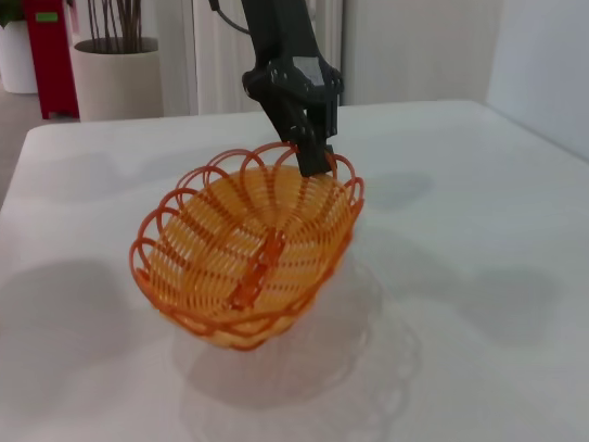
> hey which is further back, the surface at column 542, row 200 or the surface at column 82, row 348
Options: the surface at column 82, row 348 | the surface at column 542, row 200
the surface at column 542, row 200
> Let me know how far beyond the surface at column 539, row 370 the surface at column 379, row 178 sits along the viewing direction.
Options: 11.1 inches | 51.9 inches | 112.4 inches | 24.0 inches
11.1 inches
> What distance is the surface at column 501, row 50 from the camera at?
Options: 13.0 inches | 35.1 inches | 57.8 inches | 21.4 inches
35.1 inches
> The surface at column 137, row 429 — depth?
Options: 8.2 inches | 13.6 inches
13.6 inches
> Not the pixel distance, the real one: how far is the surface at column 542, row 200 from the surface at column 501, row 50?
Options: 3.1 inches | 8.3 inches | 13.7 inches | 5.1 inches
13.7 inches
